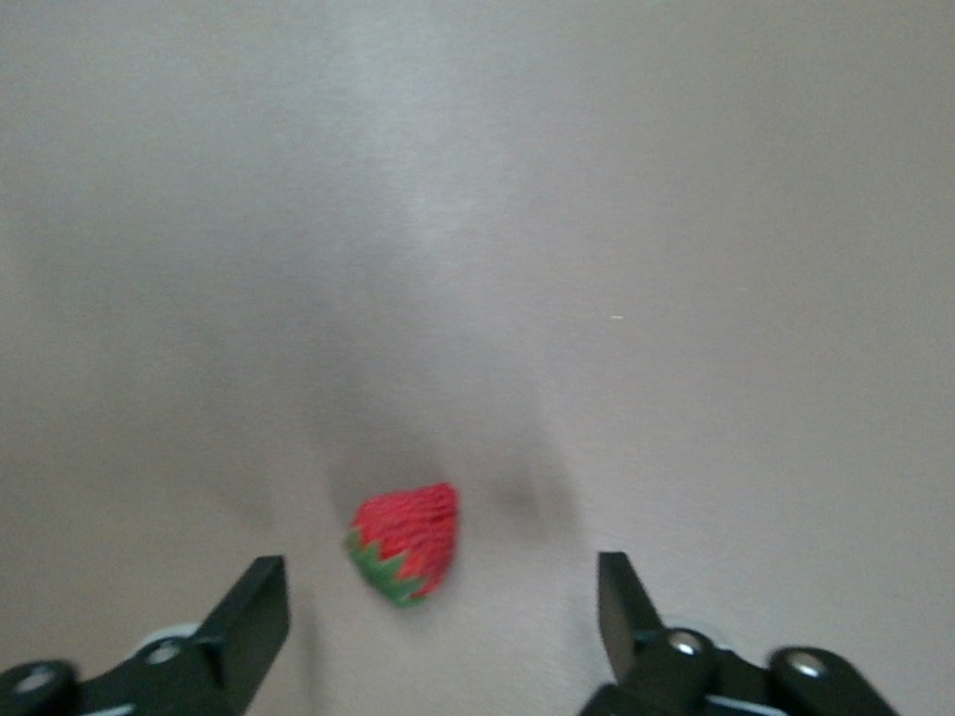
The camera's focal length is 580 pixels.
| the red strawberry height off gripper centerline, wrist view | Up by 0.3 inches. |
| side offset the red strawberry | Left by 0.5 inches. |
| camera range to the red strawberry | 6.4 inches. |
